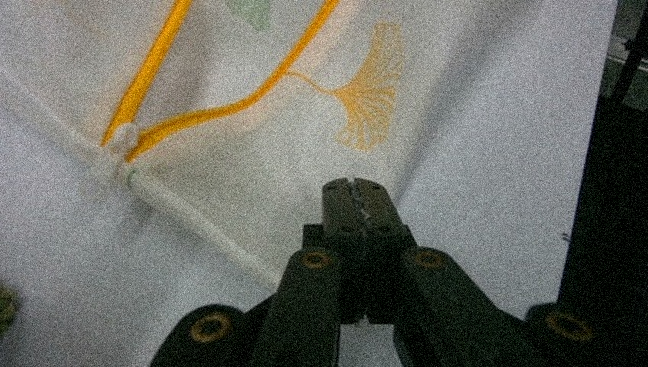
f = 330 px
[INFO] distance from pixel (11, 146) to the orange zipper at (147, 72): 0.06 meters
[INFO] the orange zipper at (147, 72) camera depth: 0.12 meters
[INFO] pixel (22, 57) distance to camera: 0.12 meters
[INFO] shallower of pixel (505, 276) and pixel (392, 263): pixel (392, 263)
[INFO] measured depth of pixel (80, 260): 0.12 meters
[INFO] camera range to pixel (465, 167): 0.13 meters
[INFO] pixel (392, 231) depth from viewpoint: 0.08 meters
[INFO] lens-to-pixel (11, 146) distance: 0.12 meters
